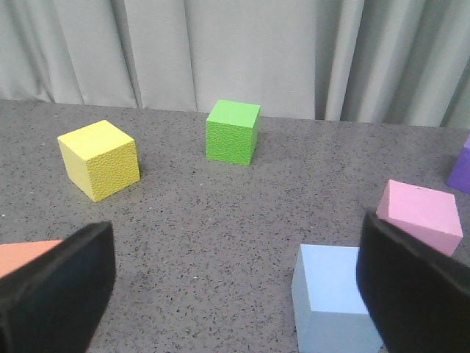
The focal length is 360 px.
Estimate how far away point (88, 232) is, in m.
0.087
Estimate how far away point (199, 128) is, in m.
0.553
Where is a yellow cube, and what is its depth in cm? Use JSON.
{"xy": [98, 154], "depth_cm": 38.7}
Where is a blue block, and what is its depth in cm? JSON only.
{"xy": [333, 321], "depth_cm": 26.0}
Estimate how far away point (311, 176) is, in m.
0.471
